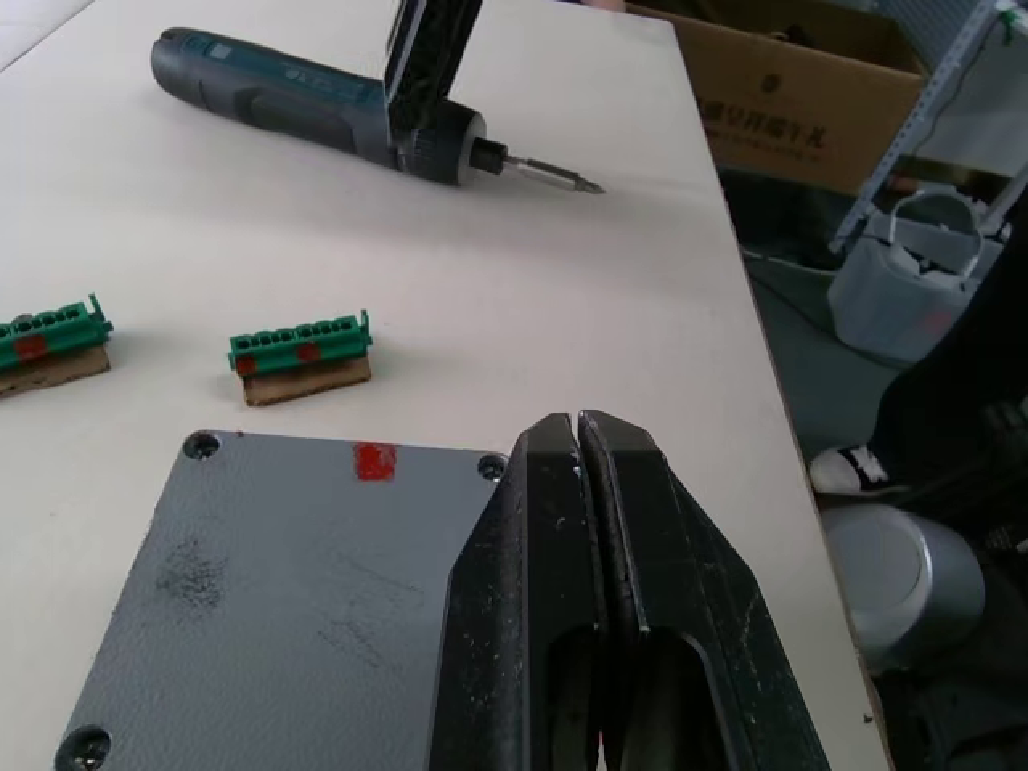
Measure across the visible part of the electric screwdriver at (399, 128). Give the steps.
Actual size ≈ 23.6 cm
Edges: (151, 57), (599, 186)
Size in pixels = sqrt((599 - 151)^2 + (186 - 57)^2) = 466 px
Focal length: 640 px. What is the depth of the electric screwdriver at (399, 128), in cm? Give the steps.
Distance = focal length * actual size / size in pixels = 640 * 23.6 / 466 = 32.4 cm
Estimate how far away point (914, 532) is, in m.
0.342
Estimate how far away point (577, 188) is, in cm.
33.5
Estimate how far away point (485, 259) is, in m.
0.290
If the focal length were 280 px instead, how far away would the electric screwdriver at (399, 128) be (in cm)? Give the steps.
Distance = focal length * actual size / size in pixels = 280 * 23.6 / 466 = 14.2 cm
